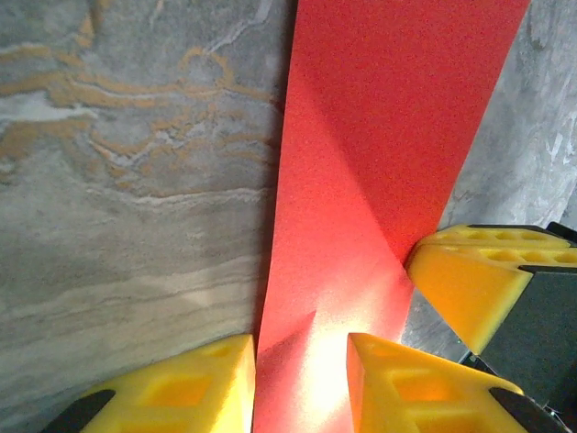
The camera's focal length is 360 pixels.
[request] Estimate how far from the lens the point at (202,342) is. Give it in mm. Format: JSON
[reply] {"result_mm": 81}
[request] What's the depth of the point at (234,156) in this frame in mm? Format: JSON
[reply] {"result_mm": 68}
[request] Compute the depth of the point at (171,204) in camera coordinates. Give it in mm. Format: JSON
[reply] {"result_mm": 63}
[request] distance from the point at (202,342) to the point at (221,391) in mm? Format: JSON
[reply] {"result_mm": 20}
